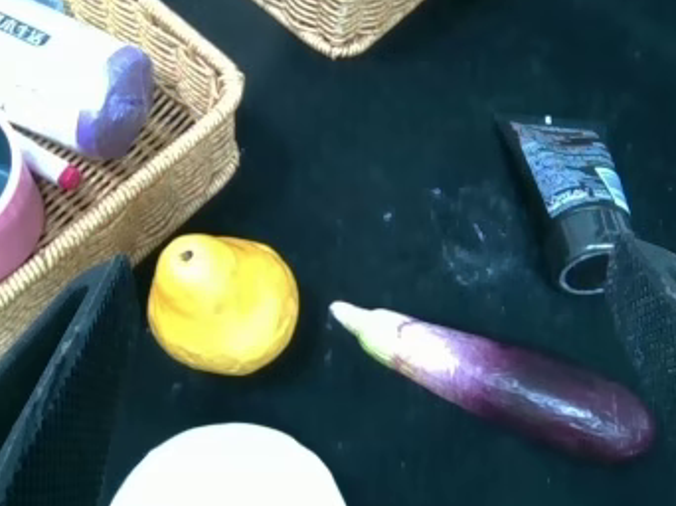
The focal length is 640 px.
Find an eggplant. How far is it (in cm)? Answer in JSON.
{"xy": [518, 388], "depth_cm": 31.2}
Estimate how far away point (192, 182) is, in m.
0.341
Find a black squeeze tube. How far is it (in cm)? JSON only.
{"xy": [566, 172], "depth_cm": 37.1}
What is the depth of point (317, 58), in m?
0.423
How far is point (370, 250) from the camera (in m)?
0.371
